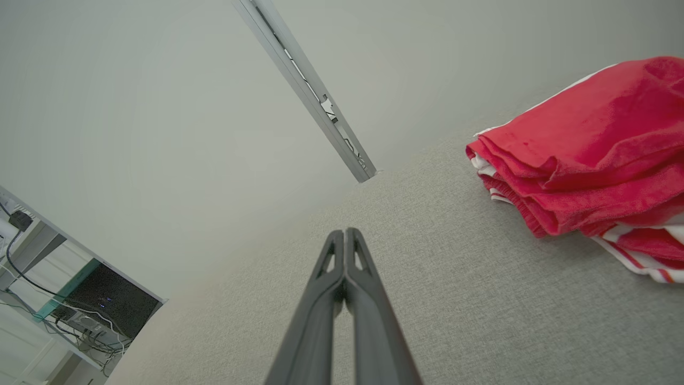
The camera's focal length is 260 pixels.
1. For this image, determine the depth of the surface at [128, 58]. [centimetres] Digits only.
63.0
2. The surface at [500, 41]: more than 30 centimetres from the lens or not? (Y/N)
Y.
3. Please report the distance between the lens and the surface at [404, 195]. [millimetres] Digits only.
364
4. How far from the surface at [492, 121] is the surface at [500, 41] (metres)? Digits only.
0.378
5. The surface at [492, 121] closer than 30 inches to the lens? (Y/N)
Y.
